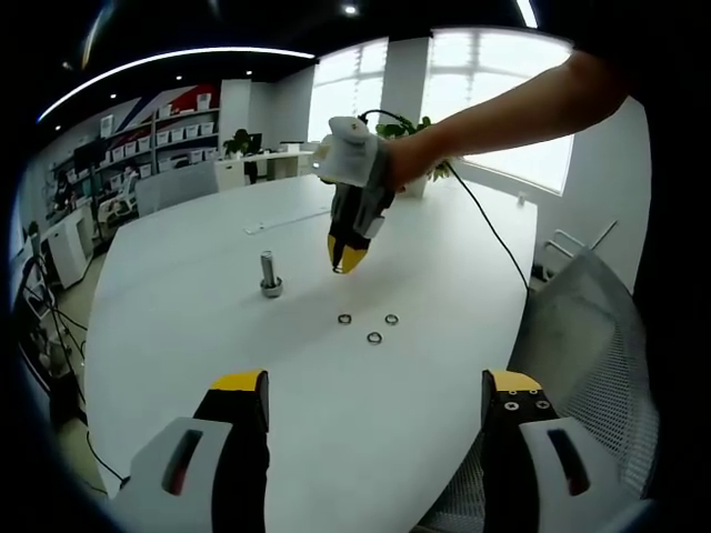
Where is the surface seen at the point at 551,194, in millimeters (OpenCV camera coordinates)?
(1741, -736, 1652)

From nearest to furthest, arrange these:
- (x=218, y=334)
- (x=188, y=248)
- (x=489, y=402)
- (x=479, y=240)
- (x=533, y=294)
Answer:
(x=489, y=402) < (x=218, y=334) < (x=533, y=294) < (x=188, y=248) < (x=479, y=240)

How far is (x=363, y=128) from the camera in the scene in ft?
0.662

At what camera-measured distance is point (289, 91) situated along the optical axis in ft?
11.204

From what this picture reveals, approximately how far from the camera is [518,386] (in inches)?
3.17

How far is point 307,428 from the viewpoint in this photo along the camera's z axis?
17.3 centimetres

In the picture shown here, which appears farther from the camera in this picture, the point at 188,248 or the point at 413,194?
the point at 413,194

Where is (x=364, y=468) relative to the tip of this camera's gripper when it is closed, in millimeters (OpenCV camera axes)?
(-7, 104, 29)

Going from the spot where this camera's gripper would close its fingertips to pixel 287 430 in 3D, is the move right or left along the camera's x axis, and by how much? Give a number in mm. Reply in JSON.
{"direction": "left", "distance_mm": 77}

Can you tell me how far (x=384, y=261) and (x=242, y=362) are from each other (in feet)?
1.012

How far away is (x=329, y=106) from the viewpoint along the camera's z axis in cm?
308.2

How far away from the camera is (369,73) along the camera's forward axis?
96.54 inches

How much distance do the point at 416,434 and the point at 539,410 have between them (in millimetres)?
150

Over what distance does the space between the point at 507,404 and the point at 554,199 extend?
2441 millimetres

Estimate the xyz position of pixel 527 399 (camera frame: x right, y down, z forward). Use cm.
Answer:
(6.6, 5.3, 7.0)

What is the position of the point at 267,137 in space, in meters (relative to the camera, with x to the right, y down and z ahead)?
(-2.173, -2.892, 4.098)

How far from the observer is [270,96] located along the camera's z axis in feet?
11.951

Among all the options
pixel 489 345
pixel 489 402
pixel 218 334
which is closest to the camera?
pixel 489 402

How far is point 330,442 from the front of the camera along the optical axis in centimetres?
16.4

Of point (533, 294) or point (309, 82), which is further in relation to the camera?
point (309, 82)

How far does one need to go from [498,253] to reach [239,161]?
2.558m

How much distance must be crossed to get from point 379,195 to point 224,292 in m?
0.273

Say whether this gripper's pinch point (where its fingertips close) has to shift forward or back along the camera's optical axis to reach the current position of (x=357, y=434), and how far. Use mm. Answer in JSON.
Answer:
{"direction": "forward", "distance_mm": 57}

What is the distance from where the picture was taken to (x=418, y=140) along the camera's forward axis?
250mm

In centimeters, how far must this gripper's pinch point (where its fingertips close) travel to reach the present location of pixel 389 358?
14.6

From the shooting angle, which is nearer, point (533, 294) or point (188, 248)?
point (533, 294)

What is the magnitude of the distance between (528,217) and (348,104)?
3.124 m
